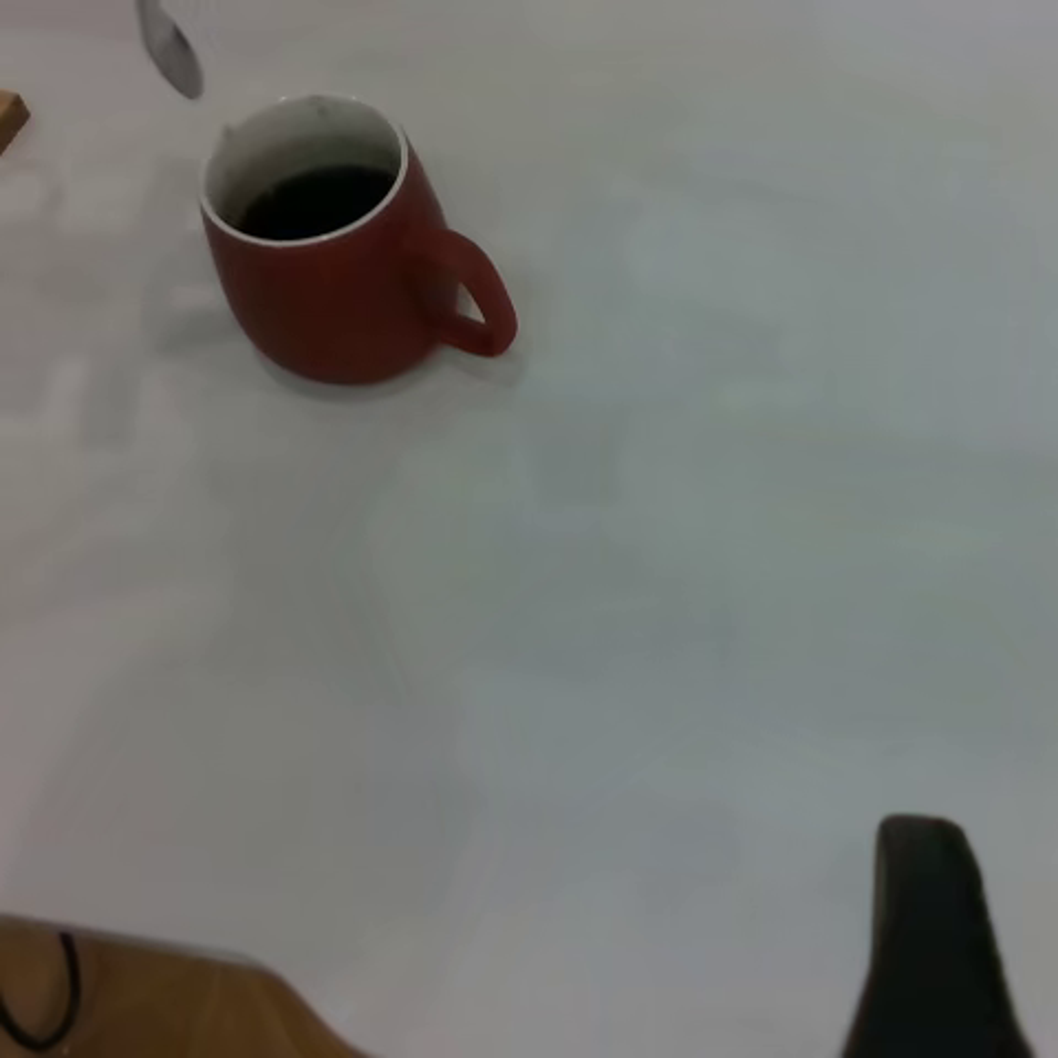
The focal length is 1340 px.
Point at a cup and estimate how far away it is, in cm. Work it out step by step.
Pixel: (331, 276)
Edge pixels: (230, 307), (437, 203)
Size in pixels = sqrt((437 - 230)^2 + (307 - 203)^2) = 232 px
True size: about 9.4 cm
Distance = focal length * true size / size in pixels = 1340 * 9.4 / 232 = 54.3 cm
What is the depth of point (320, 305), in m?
0.523
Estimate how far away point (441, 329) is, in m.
0.564
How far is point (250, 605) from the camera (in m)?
0.523
